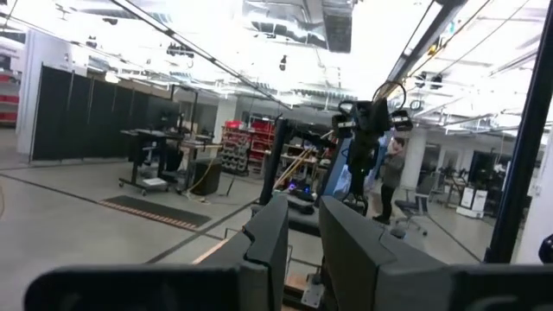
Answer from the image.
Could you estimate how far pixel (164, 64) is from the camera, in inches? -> I'd say 205.8 inches.
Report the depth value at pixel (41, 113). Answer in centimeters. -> 423.3 centimeters or so.
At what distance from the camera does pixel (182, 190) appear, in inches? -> I'd estimate 161.6 inches.
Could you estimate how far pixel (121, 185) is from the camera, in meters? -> 3.978 meters, roughly.
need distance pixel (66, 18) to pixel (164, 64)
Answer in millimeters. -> ~1543 millimeters
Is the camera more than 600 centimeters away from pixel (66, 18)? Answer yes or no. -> No.
